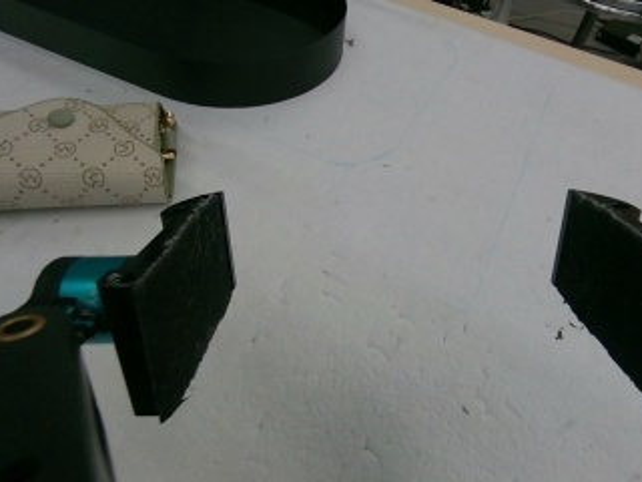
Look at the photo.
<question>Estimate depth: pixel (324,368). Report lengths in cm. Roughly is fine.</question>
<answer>About 17 cm.</answer>
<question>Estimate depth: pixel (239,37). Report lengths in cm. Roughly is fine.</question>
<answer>About 32 cm.</answer>
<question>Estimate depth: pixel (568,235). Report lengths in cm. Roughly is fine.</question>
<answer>About 10 cm.</answer>
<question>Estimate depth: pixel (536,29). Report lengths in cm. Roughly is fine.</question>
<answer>About 174 cm.</answer>
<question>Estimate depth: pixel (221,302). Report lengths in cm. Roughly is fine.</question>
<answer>About 10 cm.</answer>
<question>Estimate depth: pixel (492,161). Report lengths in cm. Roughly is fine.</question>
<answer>About 25 cm.</answer>
